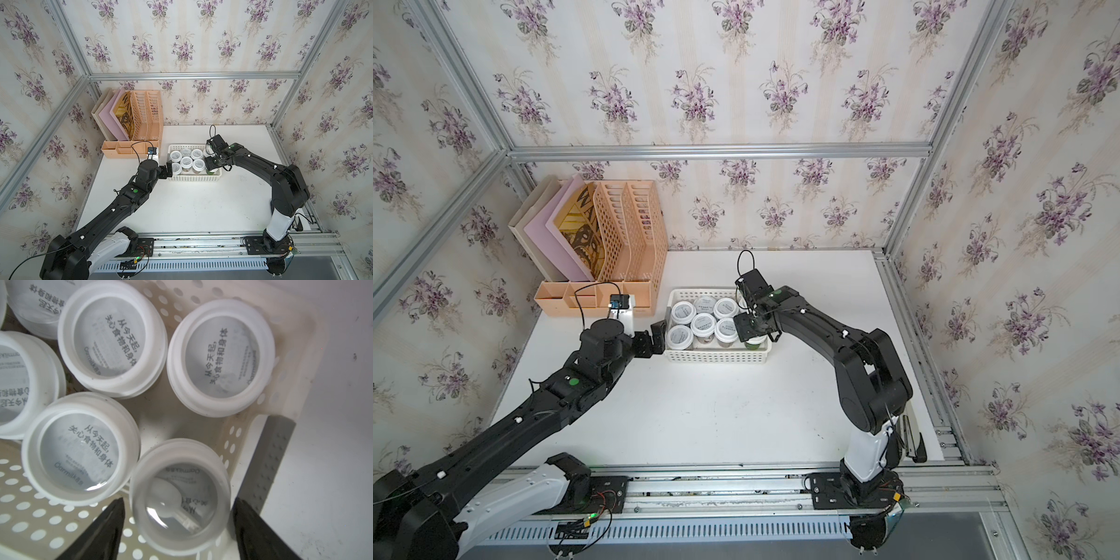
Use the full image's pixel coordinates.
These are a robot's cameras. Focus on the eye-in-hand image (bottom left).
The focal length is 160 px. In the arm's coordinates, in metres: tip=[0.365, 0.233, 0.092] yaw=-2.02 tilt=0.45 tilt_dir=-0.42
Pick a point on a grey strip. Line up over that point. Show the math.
Grey strip: at (268, 464)
Spot straight below the gripper: (177, 464)
Error right in the image ≈ 0.057 m
Error up in the image ≈ 0.025 m
Image right, in the arm's axes = (cos(yaw), sin(yaw)) = (cos(-2.02), sin(-2.02)) = (-0.434, -0.901)
Image up, in the arm's axes = (-sin(yaw), cos(yaw)) = (0.901, -0.434)
Move = error right · image right + error up · image up = 0.057 · (-0.434, -0.901) + 0.025 · (0.901, -0.434) = (-0.002, -0.062) m
New position = tip + move = (0.365, 0.233) + (-0.002, -0.062) = (0.363, 0.171) m
Length of the move = √((-0.002)² + (-0.062)²) = 0.062 m
Lined up before the move (within 0.02 m)? 0.062 ≥ 0.02, so no
